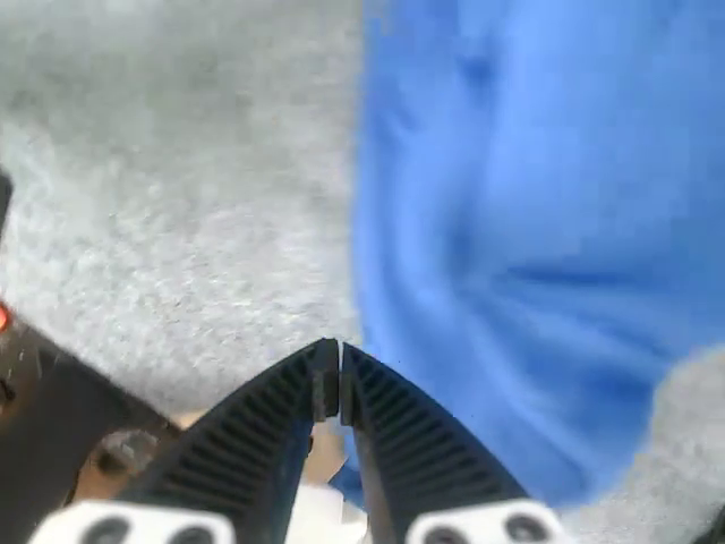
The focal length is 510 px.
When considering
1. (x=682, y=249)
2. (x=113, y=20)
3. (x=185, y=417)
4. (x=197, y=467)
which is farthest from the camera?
(x=185, y=417)

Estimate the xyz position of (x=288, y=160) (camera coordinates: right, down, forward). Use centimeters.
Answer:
(-3.1, -4.0, 18.4)

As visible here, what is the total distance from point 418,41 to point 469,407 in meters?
0.16

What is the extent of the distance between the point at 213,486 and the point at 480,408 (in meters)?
0.18

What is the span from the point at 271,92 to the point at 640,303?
0.542ft

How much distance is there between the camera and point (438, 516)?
7.8 cm

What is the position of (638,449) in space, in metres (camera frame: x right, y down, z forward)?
(0.131, 0.087, 0.253)

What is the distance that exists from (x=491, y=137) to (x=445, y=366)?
4.13 inches

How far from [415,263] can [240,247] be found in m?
0.07

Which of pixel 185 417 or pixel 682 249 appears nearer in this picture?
pixel 682 249

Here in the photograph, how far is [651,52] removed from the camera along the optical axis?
0.525 feet

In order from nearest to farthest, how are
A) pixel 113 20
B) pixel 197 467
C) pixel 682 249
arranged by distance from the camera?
1. pixel 197 467
2. pixel 113 20
3. pixel 682 249

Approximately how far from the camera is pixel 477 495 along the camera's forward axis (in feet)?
0.27

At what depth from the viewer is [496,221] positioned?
0.19 meters

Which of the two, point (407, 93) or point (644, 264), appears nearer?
point (407, 93)

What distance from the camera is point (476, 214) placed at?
7.54 inches

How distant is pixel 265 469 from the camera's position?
0.293ft

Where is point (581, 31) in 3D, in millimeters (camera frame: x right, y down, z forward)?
(64, -74, 158)

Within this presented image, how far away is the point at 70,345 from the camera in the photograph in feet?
0.74

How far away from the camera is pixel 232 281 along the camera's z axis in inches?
8.28

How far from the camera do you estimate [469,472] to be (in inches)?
3.49

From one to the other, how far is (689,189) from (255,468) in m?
0.18
